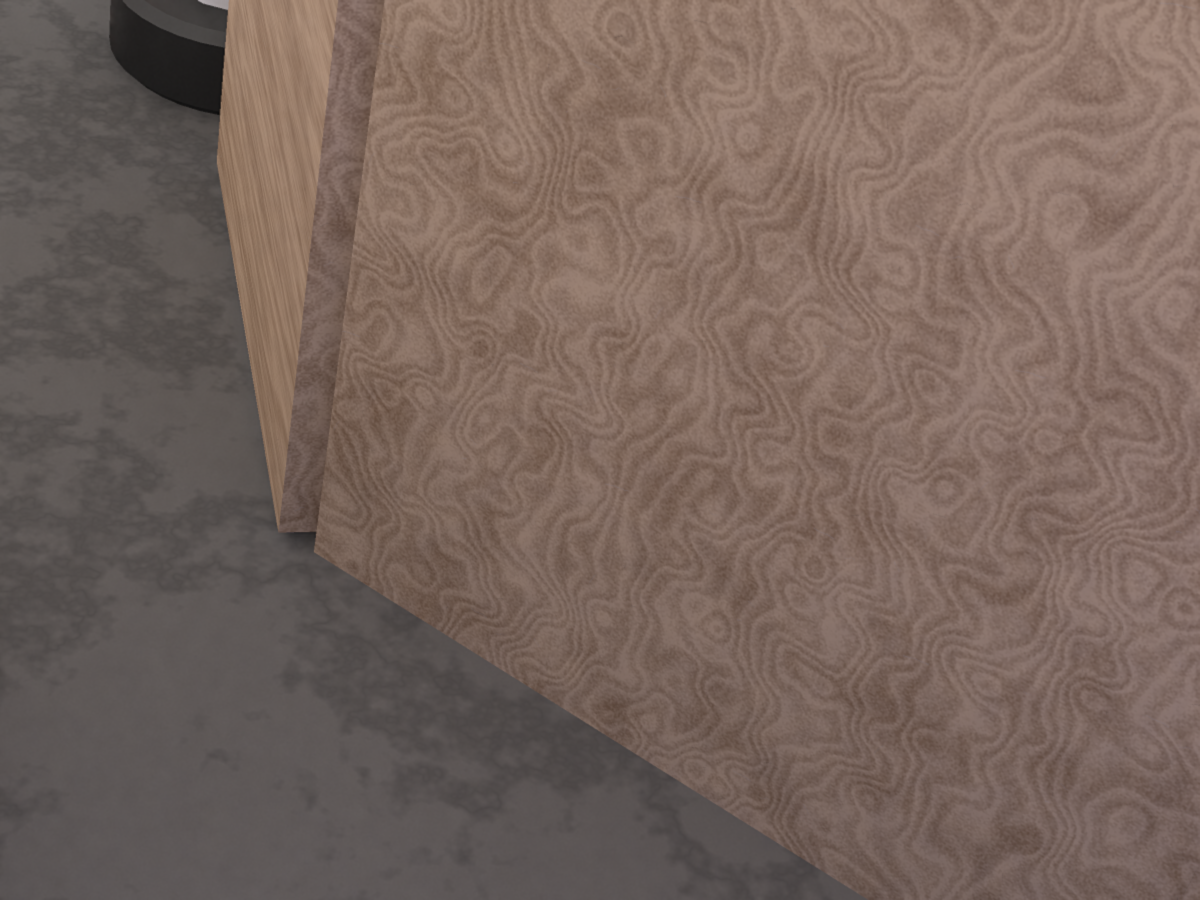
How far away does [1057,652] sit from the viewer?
45.5cm

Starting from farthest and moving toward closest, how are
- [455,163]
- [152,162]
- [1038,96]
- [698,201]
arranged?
[152,162] → [455,163] → [698,201] → [1038,96]

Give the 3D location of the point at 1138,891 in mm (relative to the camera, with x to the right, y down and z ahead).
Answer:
(126, 103, 473)

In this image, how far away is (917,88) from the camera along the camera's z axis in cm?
40.9

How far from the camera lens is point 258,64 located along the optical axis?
2.028 ft

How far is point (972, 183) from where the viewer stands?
16.23 inches

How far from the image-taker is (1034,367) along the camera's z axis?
0.42m

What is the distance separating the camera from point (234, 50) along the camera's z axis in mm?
676

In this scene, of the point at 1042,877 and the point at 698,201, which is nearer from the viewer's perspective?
the point at 698,201

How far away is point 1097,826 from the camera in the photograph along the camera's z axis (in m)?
0.47

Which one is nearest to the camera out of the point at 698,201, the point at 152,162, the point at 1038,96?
the point at 1038,96

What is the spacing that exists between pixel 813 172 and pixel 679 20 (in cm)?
4.3

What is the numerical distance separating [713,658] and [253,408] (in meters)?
0.19

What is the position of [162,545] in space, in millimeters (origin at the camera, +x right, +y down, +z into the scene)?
(-125, 27, 578)

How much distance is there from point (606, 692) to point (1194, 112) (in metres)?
0.24

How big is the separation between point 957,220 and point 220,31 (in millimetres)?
398

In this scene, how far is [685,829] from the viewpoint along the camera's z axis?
1.746ft

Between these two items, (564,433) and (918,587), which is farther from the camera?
(564,433)

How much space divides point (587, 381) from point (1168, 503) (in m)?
0.15

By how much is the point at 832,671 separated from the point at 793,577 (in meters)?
0.03

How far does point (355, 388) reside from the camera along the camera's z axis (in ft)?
1.79

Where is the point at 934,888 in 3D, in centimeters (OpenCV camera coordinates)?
(8.4, 11.0, 51.0)

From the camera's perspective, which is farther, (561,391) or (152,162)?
(152,162)
